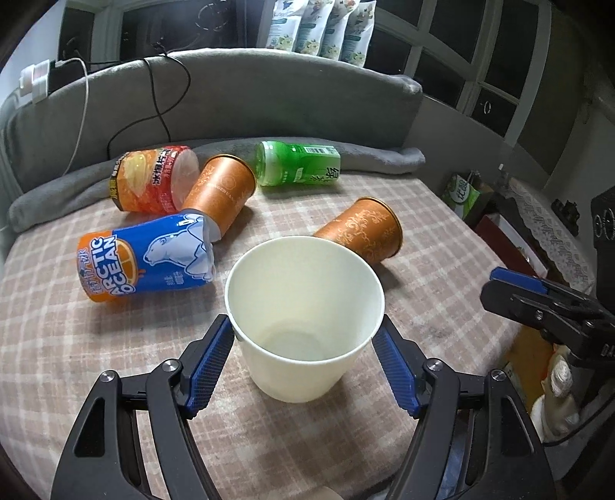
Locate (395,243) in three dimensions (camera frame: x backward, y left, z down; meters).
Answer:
(-0.221, -0.091, -0.012)

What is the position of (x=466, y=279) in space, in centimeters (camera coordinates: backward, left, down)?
(-26.9, -22.5, 3.3)

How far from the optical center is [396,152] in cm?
42.7

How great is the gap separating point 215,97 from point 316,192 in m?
0.21

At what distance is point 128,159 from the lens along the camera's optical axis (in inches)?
7.89

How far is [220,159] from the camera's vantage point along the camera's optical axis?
23.6 centimetres

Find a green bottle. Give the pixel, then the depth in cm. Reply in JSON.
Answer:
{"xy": [298, 163], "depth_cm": 30.1}

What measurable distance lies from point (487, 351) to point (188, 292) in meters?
0.33

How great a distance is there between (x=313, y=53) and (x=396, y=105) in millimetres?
226

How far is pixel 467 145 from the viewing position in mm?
540

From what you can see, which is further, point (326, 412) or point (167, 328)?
point (167, 328)

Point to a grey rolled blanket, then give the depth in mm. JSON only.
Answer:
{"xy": [346, 154], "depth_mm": 373}

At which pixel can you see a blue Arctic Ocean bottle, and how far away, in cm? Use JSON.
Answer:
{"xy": [146, 261], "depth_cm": 14.7}

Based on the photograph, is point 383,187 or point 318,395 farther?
point 383,187

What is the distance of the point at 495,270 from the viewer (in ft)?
0.52

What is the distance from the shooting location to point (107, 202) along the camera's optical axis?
0.25 m

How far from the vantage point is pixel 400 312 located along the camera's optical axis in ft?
0.72

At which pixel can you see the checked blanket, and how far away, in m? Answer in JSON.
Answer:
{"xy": [442, 269], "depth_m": 0.273}

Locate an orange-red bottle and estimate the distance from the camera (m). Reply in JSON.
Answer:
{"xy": [154, 184], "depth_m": 0.201}

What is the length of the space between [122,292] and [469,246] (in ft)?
1.52

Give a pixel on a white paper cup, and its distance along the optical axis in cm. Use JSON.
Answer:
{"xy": [304, 308], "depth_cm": 16.0}

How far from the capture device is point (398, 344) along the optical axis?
8.8cm
